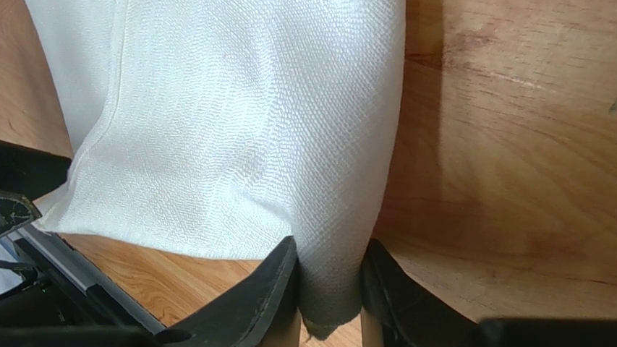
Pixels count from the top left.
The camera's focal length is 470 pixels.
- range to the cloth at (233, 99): 16 centimeters
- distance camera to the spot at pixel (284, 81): 14 centimeters
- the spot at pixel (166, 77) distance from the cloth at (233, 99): 4 centimeters
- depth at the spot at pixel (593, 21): 9 centimeters
